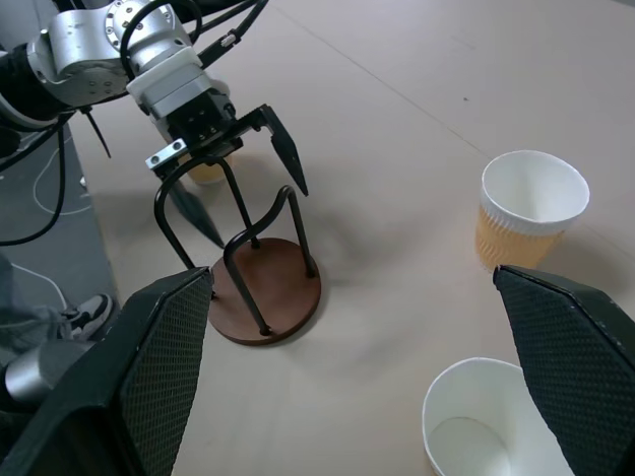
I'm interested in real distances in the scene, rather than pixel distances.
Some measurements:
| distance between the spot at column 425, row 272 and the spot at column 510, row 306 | 252 mm |
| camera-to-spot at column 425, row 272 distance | 345 mm |
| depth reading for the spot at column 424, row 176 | 414 mm |
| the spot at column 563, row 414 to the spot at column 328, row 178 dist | 364 mm |
